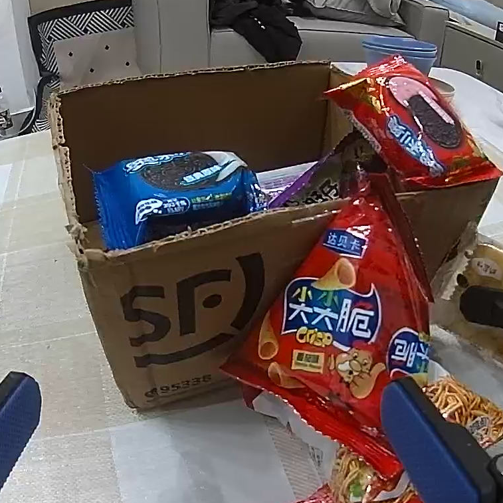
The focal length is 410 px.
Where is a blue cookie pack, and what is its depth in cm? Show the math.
Pixel: (176, 195)
Edges: (96, 212), (249, 169)
Apparent span = √((249 - 96)² + (212 - 169)²) = 159 px
Real span ≈ 6.8 cm
Depth = focal length × real span / apparent span = 410 × 6.8 / 159 = 17.5 cm
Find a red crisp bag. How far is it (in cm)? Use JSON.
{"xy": [342, 327], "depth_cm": 13.6}
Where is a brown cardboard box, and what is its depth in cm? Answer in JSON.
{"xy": [196, 301], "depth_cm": 15.1}
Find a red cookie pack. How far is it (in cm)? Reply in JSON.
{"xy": [415, 128], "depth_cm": 16.4}
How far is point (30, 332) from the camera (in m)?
0.237
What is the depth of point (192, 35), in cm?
136.9
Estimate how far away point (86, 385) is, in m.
0.210
